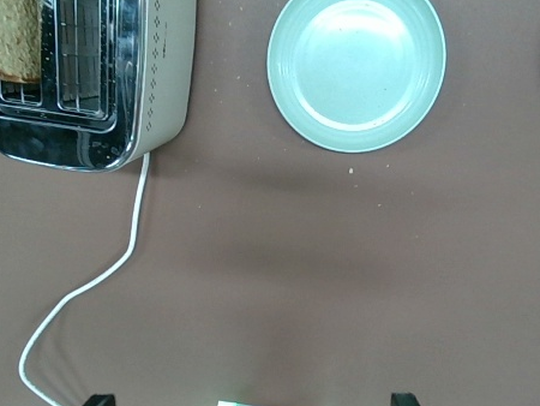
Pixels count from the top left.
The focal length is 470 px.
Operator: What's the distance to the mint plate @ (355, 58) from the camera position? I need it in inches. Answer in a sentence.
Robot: The camera sees the mint plate @ (355, 58) at a depth of 21.2 in.
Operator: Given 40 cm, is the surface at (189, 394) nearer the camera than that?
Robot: no
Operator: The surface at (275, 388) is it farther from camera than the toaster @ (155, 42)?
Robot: yes
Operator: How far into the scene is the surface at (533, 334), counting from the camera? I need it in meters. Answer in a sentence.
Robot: The distance between the lens and the surface at (533, 334) is 0.622 m.
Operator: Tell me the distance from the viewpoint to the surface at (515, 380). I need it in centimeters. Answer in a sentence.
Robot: In this image, the depth of the surface at (515, 380) is roughly 64.6 cm.
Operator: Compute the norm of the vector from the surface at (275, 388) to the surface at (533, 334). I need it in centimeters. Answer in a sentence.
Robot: The actual distance between the surface at (275, 388) and the surface at (533, 334) is close to 37.8 cm.
